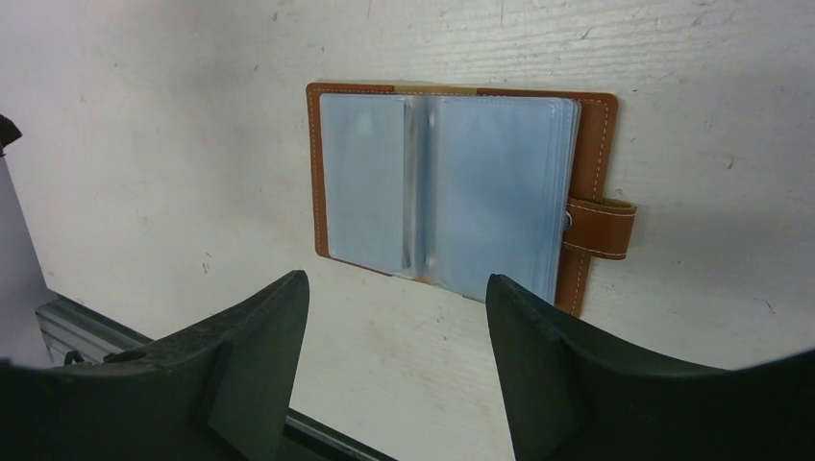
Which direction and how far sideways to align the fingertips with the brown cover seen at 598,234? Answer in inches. 3.2 inches right
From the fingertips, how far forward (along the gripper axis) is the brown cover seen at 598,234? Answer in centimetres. 2.4 centimetres
